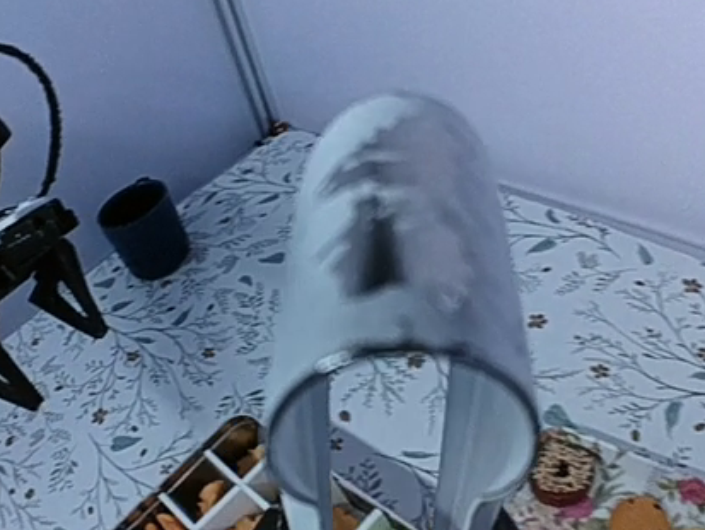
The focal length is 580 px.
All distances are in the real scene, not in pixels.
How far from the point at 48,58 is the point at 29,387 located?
1.488 ft

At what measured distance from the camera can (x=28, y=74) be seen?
2.027ft

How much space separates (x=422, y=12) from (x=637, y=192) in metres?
0.296

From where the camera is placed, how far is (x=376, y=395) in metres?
0.463

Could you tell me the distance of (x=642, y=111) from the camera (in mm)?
468

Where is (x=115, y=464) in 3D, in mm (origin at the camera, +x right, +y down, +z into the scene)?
(-211, 178, 469)

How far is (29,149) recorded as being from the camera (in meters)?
0.655

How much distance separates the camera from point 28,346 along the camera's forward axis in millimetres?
627

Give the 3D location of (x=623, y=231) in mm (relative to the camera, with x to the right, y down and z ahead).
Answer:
(263, -30, 523)

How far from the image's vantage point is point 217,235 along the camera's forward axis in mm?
693

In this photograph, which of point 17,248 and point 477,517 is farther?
point 17,248

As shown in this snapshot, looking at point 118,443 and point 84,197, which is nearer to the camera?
point 118,443

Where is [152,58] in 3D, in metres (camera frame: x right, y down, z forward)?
(-0.270, -0.272, 0.716)

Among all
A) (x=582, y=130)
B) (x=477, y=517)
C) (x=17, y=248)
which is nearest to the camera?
(x=477, y=517)

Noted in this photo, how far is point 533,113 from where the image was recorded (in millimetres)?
563

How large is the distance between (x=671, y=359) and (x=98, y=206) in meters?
0.699

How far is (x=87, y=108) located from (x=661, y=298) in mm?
688

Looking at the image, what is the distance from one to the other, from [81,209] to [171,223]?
0.618 feet

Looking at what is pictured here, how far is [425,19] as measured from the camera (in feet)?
1.924

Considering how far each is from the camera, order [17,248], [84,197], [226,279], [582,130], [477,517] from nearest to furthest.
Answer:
[477,517] < [17,248] < [582,130] < [226,279] < [84,197]

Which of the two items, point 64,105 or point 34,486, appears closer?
point 34,486

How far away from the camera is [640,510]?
1.068 feet

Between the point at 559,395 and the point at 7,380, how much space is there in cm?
39.9
